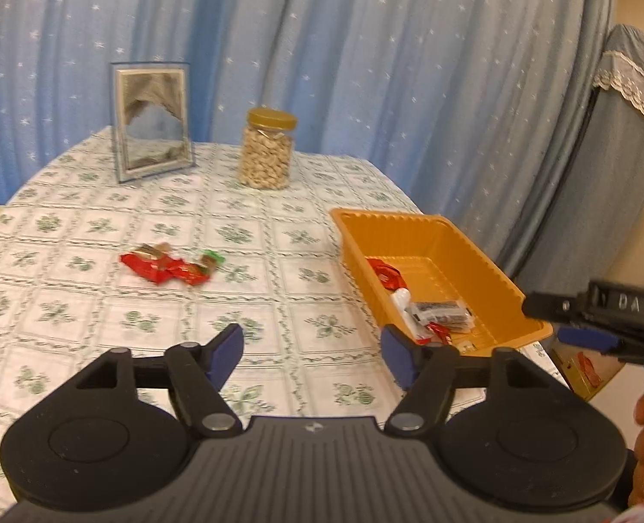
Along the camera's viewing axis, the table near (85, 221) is 0.379 m out.
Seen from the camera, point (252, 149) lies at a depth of 0.550 m.
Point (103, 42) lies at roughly 0.539 m from the camera.
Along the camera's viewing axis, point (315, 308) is 0.363 m out.
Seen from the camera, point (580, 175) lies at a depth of 0.920 m.
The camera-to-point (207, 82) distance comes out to 0.723 m.
